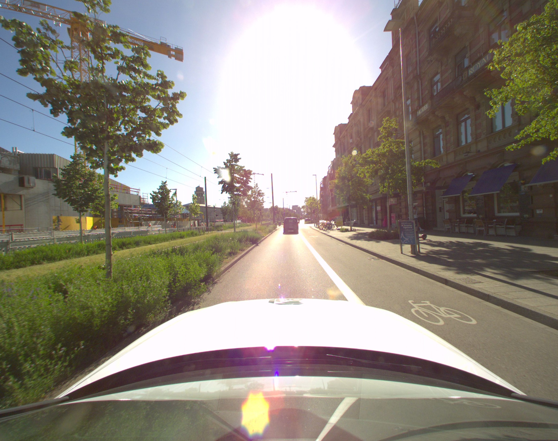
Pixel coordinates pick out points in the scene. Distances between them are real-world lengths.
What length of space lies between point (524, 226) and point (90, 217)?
44.9 m

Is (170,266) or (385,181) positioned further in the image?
(385,181)

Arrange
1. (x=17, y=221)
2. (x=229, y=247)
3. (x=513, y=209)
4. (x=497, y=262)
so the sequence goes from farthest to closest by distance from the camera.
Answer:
1. (x=17, y=221)
2. (x=513, y=209)
3. (x=229, y=247)
4. (x=497, y=262)

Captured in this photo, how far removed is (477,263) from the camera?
18.9ft

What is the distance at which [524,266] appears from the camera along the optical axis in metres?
5.14

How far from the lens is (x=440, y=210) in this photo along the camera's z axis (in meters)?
16.0

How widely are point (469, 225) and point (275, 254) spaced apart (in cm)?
1198

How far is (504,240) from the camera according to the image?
8936mm

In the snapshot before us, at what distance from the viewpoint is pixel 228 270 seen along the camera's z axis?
21.2ft

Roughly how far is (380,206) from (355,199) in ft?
18.0

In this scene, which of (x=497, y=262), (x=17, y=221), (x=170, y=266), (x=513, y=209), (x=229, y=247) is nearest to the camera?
(x=170, y=266)

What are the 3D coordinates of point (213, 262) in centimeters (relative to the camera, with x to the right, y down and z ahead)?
(-175, 107, 525)

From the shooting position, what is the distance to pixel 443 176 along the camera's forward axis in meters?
15.0

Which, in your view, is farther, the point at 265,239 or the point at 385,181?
the point at 265,239

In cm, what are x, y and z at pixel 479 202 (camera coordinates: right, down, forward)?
(1146, -97, 1220)

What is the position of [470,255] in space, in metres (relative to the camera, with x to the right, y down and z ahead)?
(6.06, 1.15, 6.76)

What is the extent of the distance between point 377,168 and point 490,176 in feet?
18.4

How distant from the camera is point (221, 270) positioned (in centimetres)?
552

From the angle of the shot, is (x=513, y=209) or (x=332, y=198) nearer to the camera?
(x=513, y=209)

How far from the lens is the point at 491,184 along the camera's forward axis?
10.9 m

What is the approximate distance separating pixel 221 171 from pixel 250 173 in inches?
72.0

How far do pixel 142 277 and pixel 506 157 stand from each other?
52.9 ft

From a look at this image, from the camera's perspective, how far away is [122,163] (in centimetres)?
384
